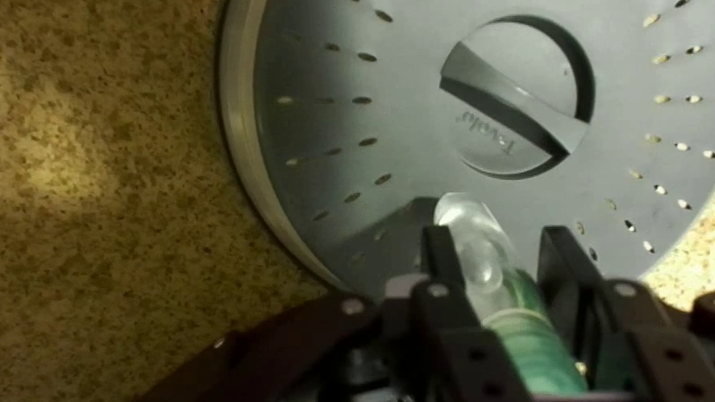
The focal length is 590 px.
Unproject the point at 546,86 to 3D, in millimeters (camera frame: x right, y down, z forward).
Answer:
(78, -47, 242)

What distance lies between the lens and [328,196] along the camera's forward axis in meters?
0.242

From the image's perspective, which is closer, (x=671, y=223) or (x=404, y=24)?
(x=404, y=24)

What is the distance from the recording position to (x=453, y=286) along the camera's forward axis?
5.08 inches

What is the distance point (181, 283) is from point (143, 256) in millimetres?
24

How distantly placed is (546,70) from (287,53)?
0.105 meters

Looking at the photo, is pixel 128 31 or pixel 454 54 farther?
pixel 128 31

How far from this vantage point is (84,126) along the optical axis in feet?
1.009

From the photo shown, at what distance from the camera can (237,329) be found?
0.337 m

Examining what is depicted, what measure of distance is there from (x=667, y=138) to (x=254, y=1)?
0.604 feet

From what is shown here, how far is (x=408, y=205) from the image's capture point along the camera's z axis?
24.5 cm

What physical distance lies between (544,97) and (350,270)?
0.357 feet

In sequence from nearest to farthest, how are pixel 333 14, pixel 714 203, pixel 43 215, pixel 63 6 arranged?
1. pixel 333 14
2. pixel 63 6
3. pixel 43 215
4. pixel 714 203

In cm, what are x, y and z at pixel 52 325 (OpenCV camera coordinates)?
(-16.3, 6.7, 32.8)

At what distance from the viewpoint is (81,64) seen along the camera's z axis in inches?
11.85

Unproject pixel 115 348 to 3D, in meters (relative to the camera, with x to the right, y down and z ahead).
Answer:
(-0.133, 0.082, 0.334)

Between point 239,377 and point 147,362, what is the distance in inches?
10.39

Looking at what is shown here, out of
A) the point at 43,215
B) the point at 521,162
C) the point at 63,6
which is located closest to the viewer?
the point at 521,162

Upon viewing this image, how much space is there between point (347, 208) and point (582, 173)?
102 millimetres

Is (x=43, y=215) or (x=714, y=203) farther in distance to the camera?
(x=714, y=203)

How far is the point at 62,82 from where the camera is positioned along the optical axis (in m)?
0.302

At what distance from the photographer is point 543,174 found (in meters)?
0.246

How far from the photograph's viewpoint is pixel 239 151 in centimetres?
29.3
